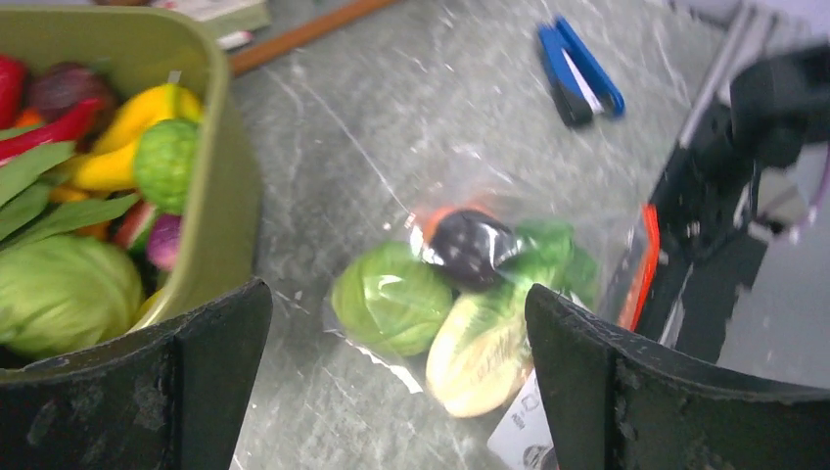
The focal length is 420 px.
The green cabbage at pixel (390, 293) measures 0.089 metres across.
